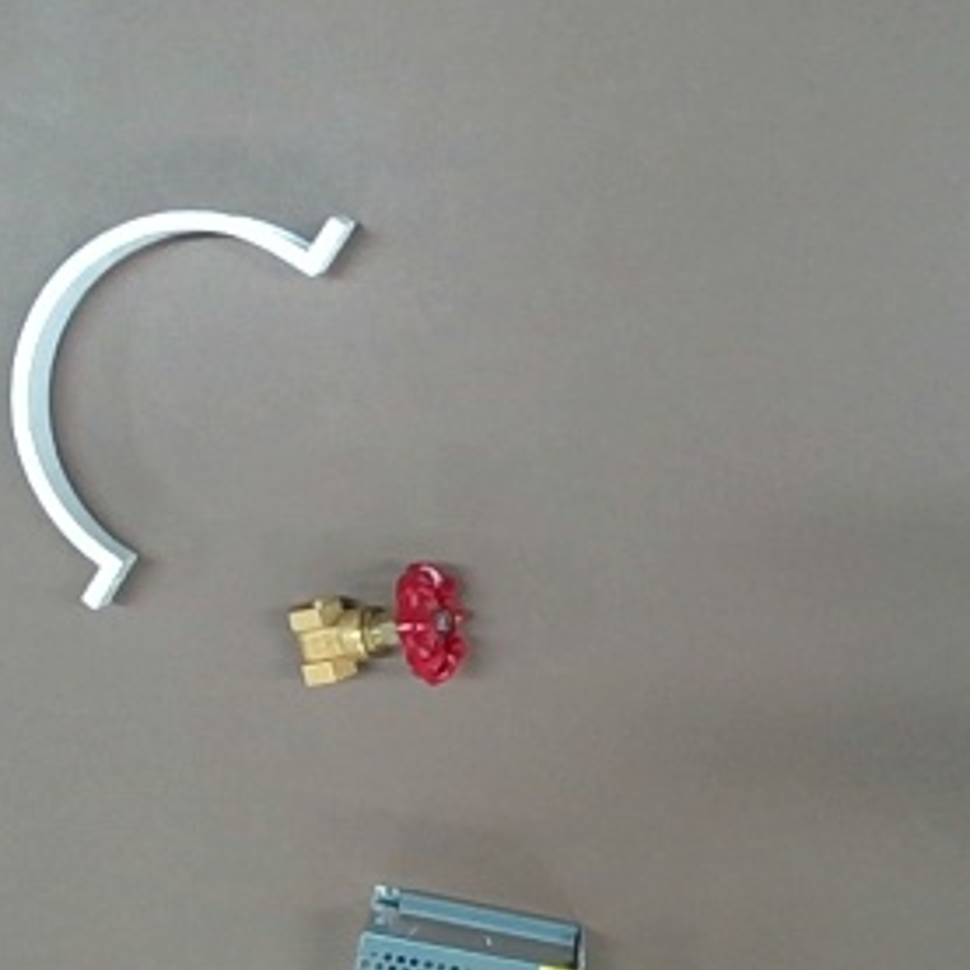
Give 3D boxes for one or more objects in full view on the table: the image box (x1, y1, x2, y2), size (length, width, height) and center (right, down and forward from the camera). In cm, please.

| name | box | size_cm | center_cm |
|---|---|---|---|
| brass valve | [287, 560, 469, 686] | [7.4, 4.9, 4.7] | [-4.5, 6.4, 58.3] |

